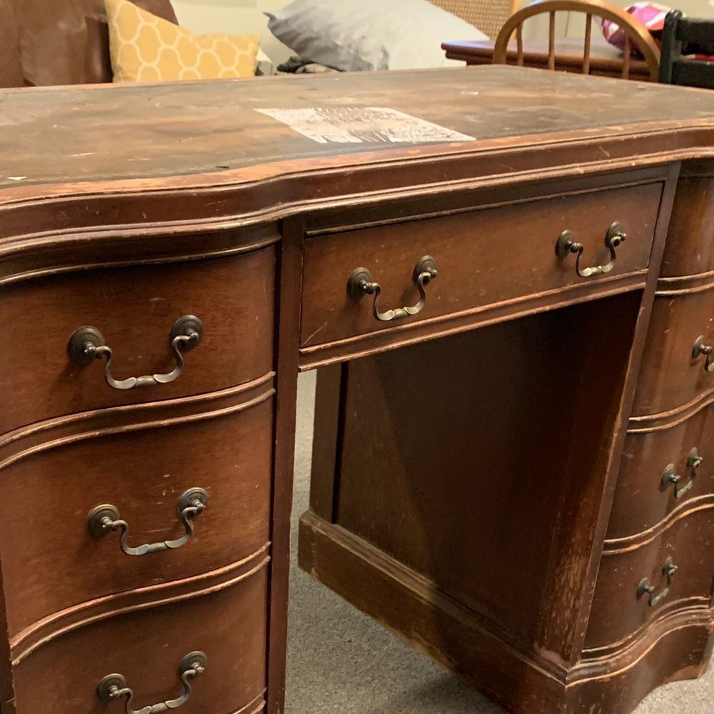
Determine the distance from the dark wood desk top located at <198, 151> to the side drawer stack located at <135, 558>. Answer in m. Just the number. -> 0.39
